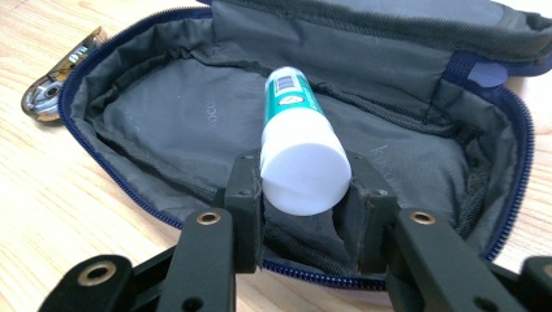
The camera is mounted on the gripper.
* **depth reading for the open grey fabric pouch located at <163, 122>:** 18 cm.
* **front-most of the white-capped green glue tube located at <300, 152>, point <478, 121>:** The white-capped green glue tube located at <300, 152>.
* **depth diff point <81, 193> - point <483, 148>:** 5 cm.
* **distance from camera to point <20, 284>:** 15 cm.
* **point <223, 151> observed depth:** 16 cm.
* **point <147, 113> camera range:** 18 cm.
